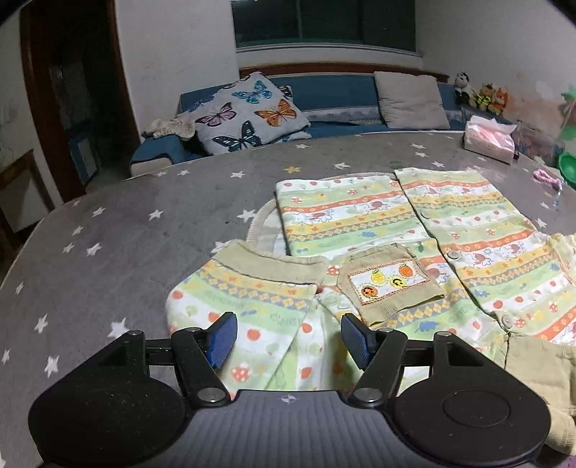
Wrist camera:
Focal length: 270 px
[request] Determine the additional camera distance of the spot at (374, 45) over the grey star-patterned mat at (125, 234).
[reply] 1774 millimetres.
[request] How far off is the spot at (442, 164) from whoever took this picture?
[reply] 399 millimetres.
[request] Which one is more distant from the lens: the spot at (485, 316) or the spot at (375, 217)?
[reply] The spot at (375, 217).
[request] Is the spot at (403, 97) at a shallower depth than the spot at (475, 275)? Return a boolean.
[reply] False
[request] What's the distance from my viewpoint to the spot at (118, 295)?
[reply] 221 millimetres.
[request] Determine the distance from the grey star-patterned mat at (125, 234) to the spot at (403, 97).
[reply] 2001 millimetres.
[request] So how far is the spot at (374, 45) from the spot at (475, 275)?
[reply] 2953 millimetres.
